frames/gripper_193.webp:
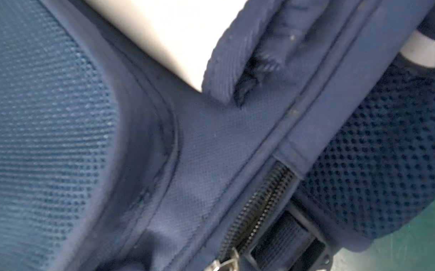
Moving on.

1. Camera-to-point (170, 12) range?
8.6 centimeters
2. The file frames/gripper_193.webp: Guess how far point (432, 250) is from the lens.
13.1 centimeters
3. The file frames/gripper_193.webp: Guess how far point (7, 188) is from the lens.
8.2 centimeters
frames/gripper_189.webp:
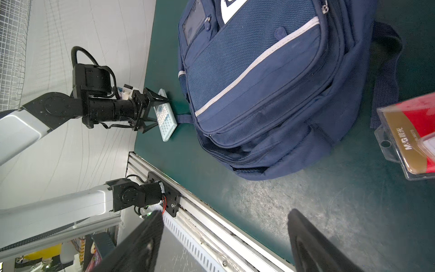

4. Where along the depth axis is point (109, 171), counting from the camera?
70.3 centimeters
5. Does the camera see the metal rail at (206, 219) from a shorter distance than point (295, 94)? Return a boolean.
false
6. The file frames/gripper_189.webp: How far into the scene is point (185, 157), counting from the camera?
45.6 centimeters
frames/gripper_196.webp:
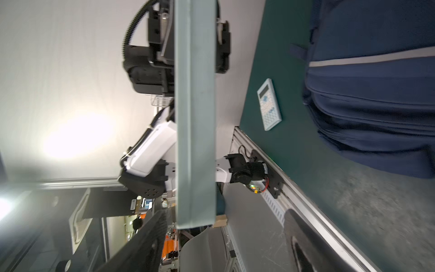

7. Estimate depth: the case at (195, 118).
9.6 centimeters
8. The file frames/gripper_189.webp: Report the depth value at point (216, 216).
35.9 centimeters
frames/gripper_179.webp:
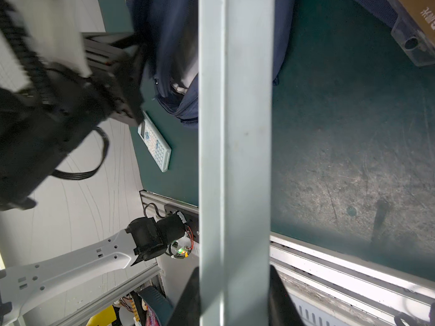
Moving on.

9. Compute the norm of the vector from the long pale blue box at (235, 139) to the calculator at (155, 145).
54.2 centimeters
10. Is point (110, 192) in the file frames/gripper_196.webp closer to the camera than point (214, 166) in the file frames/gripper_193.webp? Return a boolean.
false
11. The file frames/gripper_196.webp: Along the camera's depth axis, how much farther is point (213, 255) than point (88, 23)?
48.2 centimeters
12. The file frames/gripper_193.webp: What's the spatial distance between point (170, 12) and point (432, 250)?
18.3 centimeters
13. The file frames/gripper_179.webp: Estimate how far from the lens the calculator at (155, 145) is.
58.3 centimeters
